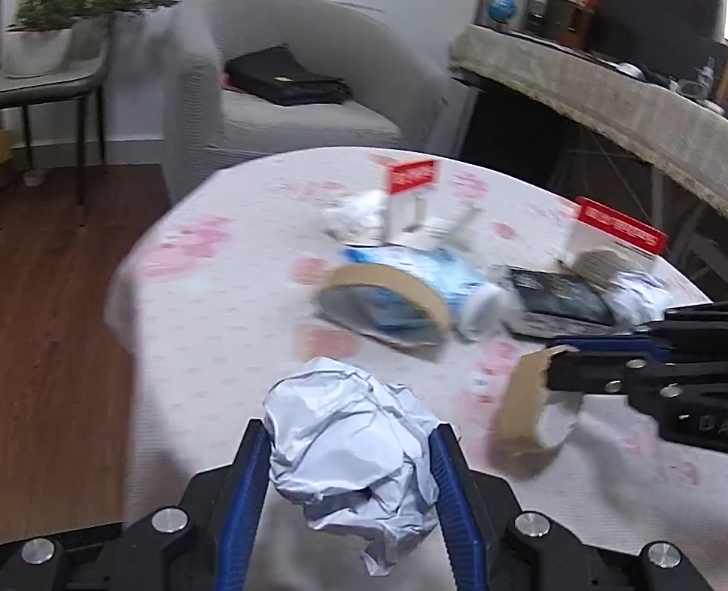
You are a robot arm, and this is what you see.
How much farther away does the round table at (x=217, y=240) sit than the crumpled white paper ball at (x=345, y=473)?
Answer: 16.9 centimetres
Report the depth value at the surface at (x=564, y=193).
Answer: 171.9 centimetres
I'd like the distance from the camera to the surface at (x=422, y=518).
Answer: 10.4 centimetres
